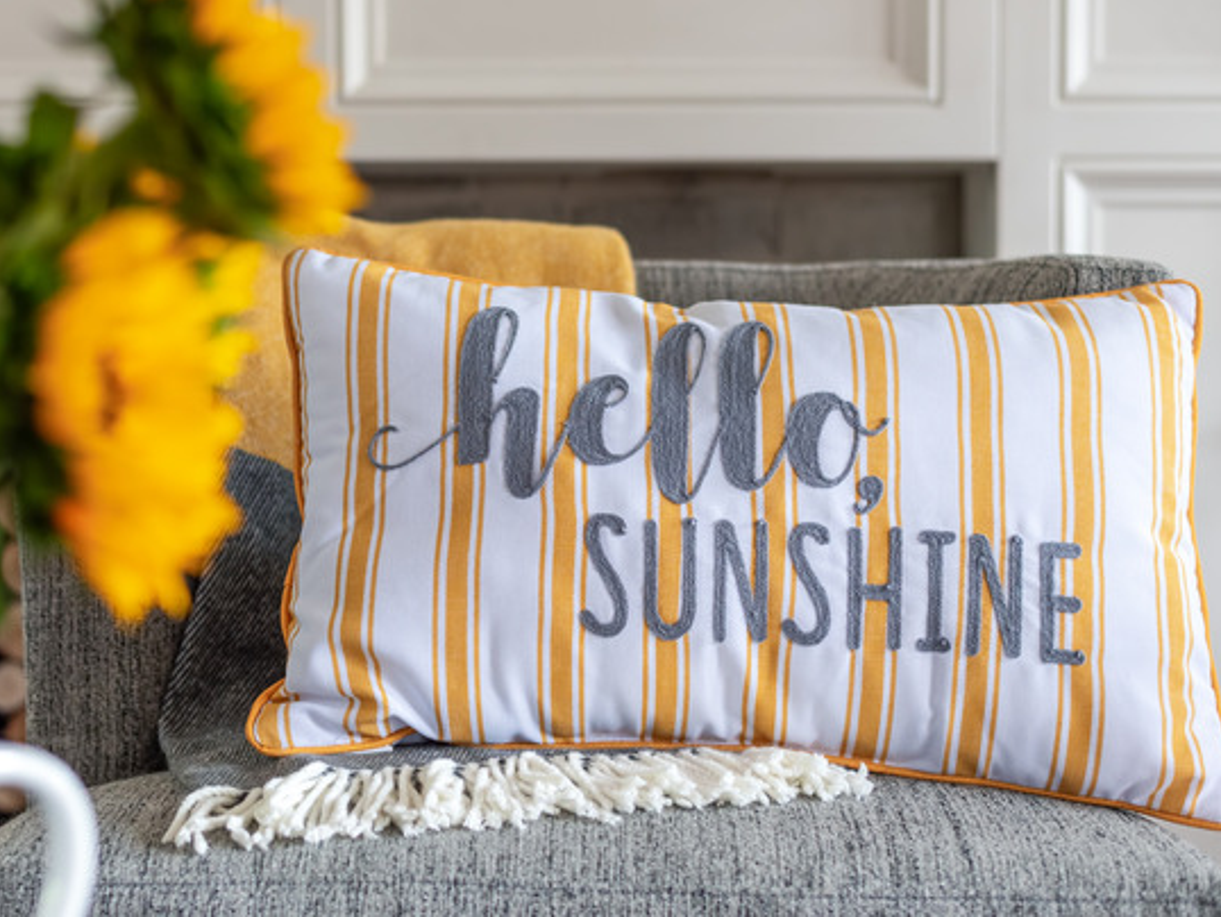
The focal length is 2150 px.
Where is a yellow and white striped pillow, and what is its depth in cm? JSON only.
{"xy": [752, 532], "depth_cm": 138.3}
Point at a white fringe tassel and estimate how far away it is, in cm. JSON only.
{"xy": [504, 795], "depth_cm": 129.4}
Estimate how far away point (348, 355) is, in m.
1.463
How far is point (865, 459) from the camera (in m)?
1.396
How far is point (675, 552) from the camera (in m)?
1.378
